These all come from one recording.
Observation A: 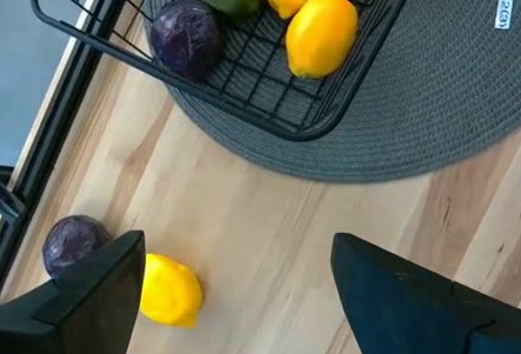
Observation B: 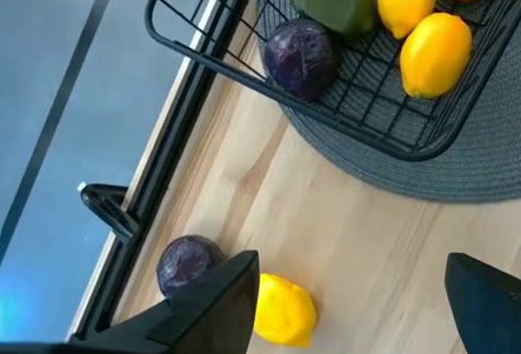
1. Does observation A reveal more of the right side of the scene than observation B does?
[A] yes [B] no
[A] yes
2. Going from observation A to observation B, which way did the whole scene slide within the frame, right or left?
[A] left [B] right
[B] right
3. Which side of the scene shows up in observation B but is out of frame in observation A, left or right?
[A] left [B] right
[A] left
